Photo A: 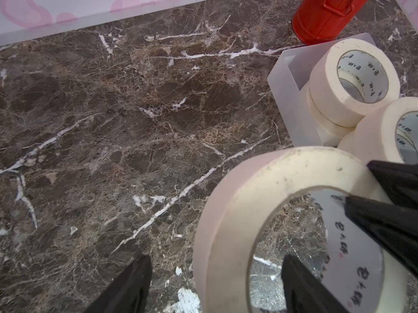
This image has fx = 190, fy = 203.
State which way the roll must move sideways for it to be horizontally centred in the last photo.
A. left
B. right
A. left
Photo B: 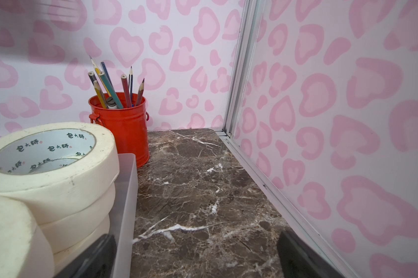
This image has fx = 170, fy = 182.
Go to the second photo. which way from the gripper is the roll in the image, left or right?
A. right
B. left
B. left
